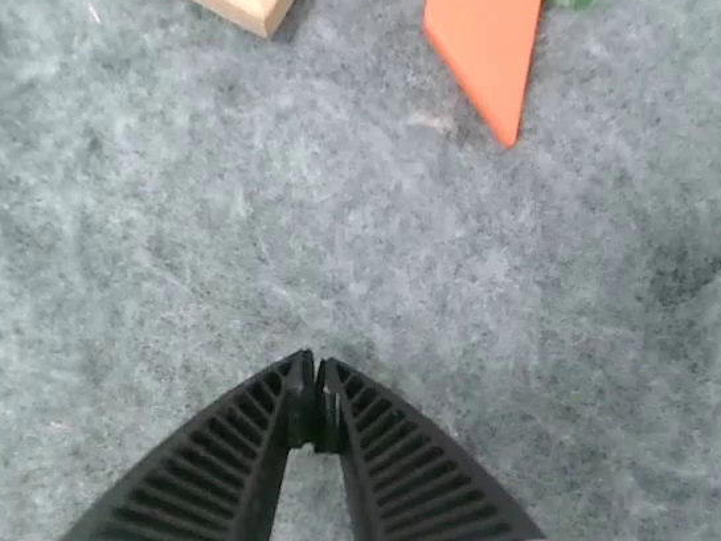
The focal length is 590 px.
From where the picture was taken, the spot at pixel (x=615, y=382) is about 16.0cm away.
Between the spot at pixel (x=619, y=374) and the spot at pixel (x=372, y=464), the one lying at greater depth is the spot at pixel (x=619, y=374).
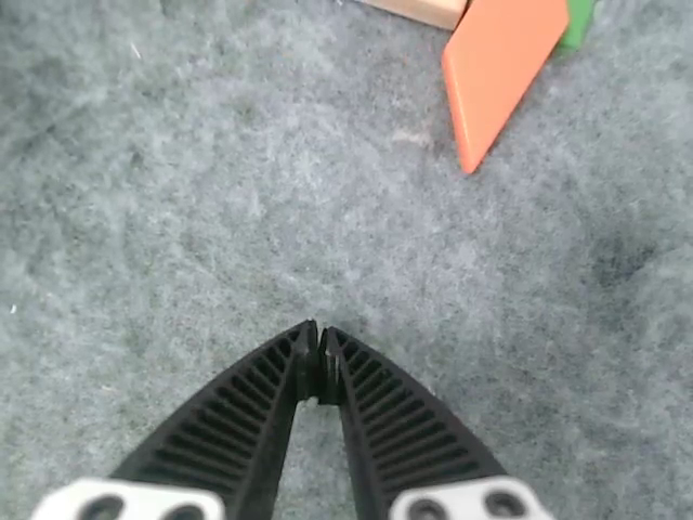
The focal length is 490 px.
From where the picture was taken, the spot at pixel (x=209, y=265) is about 15.8cm away.
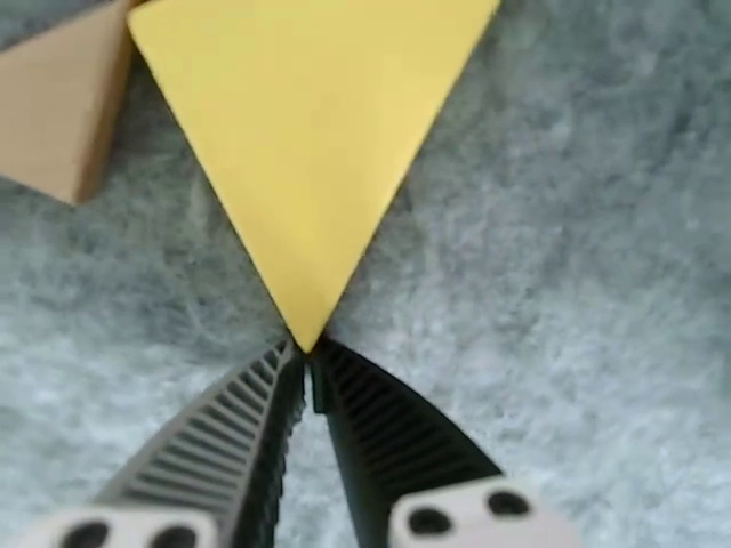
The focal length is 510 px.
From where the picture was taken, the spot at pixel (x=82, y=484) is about 13.4cm away.
